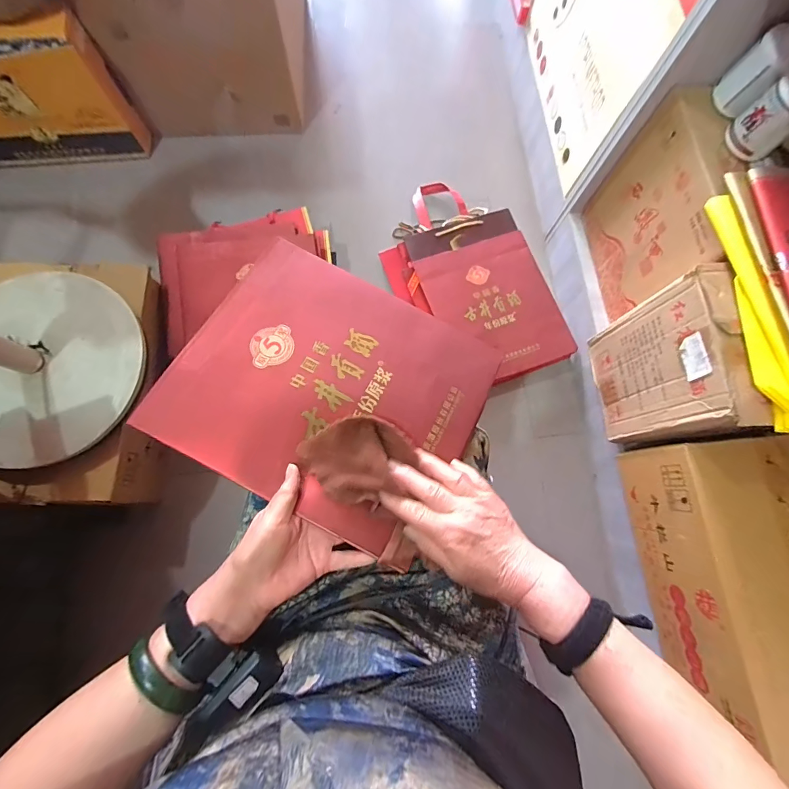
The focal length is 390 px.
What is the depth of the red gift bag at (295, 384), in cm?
42.7
